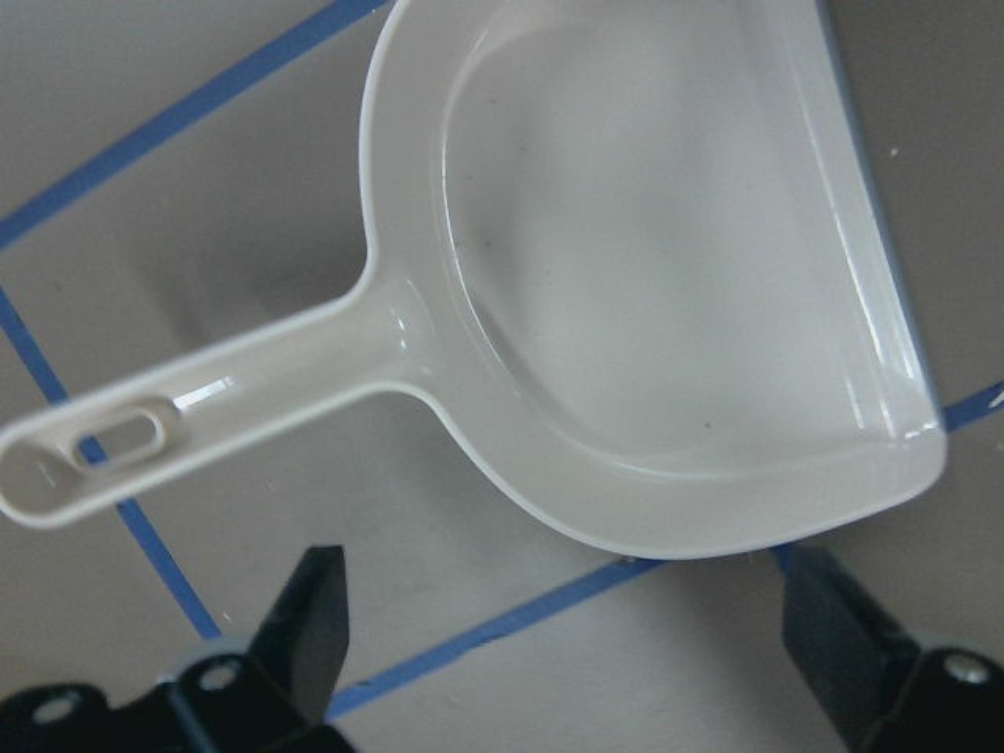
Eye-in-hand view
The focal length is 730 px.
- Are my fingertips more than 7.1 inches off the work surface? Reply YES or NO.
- NO
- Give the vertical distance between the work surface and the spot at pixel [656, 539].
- 1.2 inches
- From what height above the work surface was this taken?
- 11.1 inches
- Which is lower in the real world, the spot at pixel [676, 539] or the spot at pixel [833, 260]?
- the spot at pixel [833, 260]
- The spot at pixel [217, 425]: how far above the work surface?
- 2.8 inches
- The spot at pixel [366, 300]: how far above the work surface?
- 1.9 inches
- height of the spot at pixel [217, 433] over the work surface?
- 2.9 inches
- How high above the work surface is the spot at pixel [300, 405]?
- 2.5 inches
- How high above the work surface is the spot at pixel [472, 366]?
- 0.7 inches
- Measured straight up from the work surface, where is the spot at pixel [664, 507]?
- 0.7 inches
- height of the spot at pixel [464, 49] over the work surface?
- 0.0 inches
